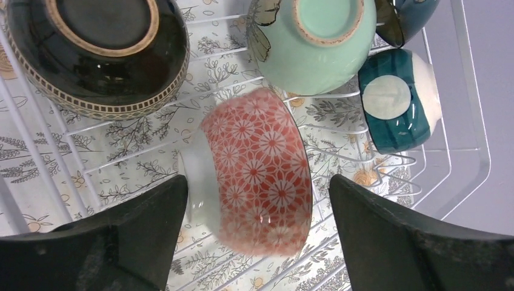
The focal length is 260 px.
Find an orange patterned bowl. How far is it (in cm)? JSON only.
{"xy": [243, 163], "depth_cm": 12.9}
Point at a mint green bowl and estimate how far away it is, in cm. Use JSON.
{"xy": [311, 36], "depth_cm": 19.0}
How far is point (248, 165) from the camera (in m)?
0.129
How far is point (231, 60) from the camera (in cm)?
27.2
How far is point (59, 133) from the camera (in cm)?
20.1
